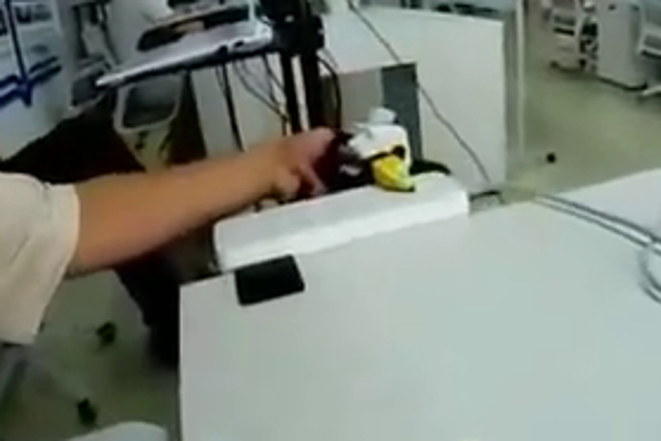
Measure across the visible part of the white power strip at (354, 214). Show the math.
Real span: about 22.2 cm
Edges: (217, 247), (464, 189)
Apparent span = sqrt((464 - 217)^2 + (247 - 189)^2) = 254 px
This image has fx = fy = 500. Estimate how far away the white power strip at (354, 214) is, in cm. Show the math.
Depth = focal length * real span / apparent span = 500 * 22.2 / 254 = 43.7 cm
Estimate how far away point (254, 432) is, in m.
0.246
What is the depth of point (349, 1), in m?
2.578
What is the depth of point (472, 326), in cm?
30.2
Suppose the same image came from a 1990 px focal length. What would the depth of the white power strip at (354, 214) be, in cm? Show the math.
Depth = focal length * real span / apparent span = 1990 * 22.2 / 254 = 173.9 cm
